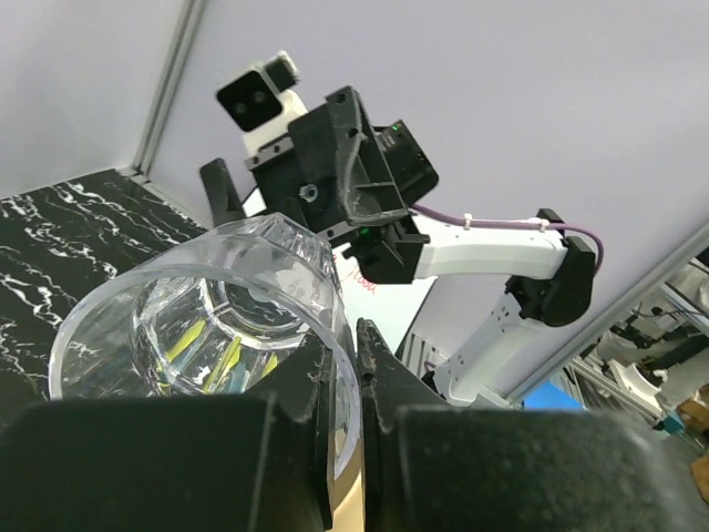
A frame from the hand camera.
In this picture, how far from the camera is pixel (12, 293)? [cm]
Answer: 58.2 cm
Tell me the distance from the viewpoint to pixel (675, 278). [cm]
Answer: 107.4 cm
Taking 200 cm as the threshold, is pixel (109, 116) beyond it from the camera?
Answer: no
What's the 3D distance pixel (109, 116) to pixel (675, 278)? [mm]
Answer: 1335 mm
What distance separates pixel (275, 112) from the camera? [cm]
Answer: 34.2 cm
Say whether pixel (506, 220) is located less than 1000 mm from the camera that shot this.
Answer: yes
